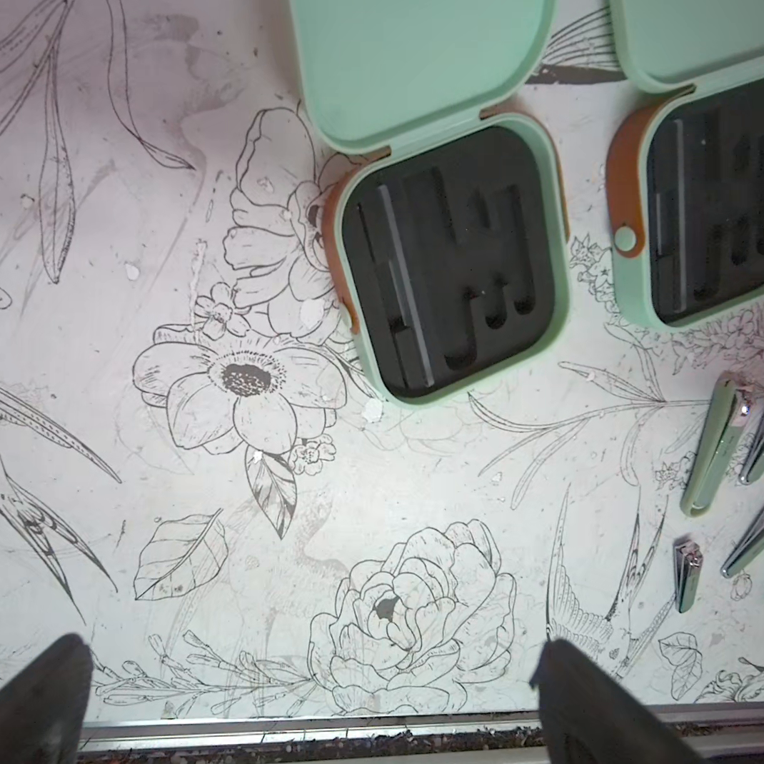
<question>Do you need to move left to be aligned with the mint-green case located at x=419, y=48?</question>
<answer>no</answer>
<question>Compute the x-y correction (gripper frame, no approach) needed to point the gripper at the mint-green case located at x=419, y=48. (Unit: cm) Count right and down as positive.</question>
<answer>3.9, -11.5</answer>
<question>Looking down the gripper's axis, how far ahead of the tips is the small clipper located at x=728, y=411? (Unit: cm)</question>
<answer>20.1</answer>
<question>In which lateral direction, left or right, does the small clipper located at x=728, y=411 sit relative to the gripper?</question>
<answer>right</answer>
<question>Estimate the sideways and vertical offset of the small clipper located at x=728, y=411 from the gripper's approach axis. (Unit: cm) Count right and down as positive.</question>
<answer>25.9, 5.7</answer>
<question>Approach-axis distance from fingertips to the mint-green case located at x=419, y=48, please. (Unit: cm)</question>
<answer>15.6</answer>
